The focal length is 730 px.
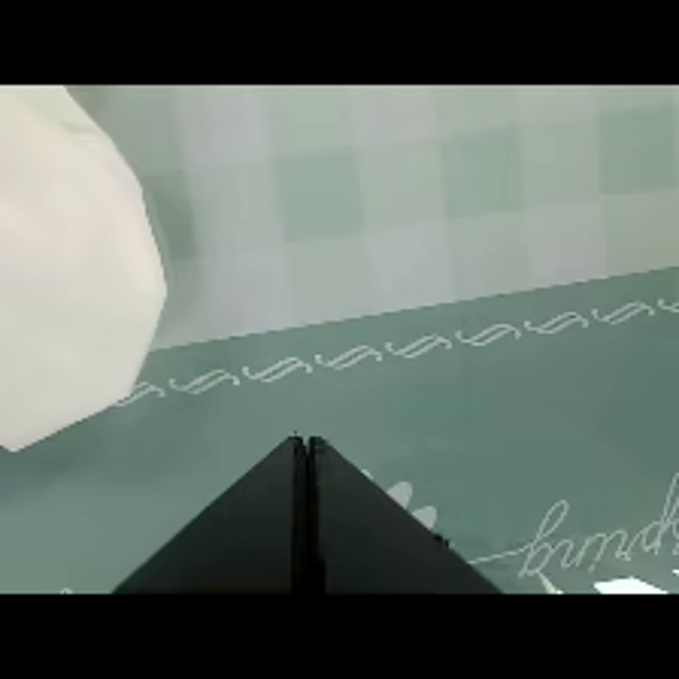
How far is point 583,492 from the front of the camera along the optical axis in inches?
14.66

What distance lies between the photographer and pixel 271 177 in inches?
13.03

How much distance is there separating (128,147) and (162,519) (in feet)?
0.56

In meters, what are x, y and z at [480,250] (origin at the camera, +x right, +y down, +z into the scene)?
(0.079, -0.049, 0.349)

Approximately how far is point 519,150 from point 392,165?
0.203 feet

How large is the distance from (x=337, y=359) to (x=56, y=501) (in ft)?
0.48

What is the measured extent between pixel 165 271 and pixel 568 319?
19.6 cm

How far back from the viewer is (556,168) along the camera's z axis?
0.35 m

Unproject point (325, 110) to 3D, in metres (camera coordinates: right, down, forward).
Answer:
(0.004, -0.109, 0.330)

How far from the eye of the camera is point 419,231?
344 mm

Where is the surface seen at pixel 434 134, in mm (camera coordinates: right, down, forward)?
(55, -101, 338)

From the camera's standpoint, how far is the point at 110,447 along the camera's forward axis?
0.34 m

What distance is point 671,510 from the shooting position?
379 mm

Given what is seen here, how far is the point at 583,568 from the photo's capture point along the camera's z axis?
0.38 meters

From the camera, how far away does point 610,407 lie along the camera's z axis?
36.9cm

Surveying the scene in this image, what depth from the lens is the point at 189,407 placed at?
0.34 meters

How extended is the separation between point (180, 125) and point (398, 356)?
0.478ft

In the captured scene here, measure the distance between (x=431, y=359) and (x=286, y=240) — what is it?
9.0cm
